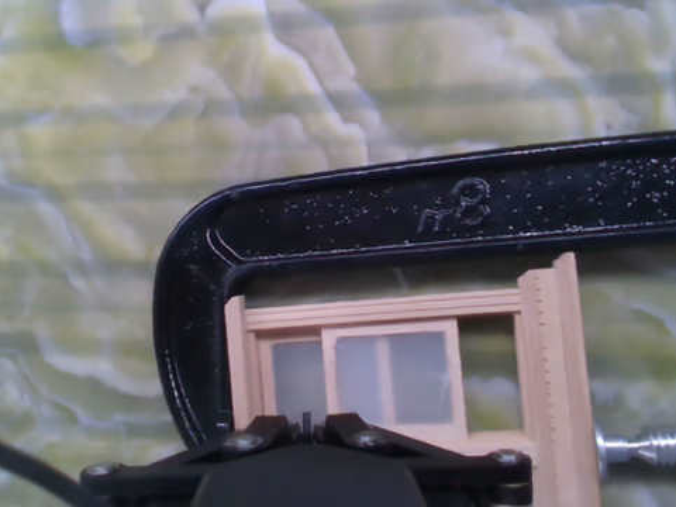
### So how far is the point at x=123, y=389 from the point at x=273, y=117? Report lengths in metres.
about 0.155 metres

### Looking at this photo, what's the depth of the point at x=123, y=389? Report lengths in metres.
about 0.319 metres

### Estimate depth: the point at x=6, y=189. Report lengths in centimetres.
about 33.5 centimetres

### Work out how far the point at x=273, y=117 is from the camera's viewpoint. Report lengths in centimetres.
about 30.6 centimetres

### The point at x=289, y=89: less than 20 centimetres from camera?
no

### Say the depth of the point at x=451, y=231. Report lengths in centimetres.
about 27.6 centimetres

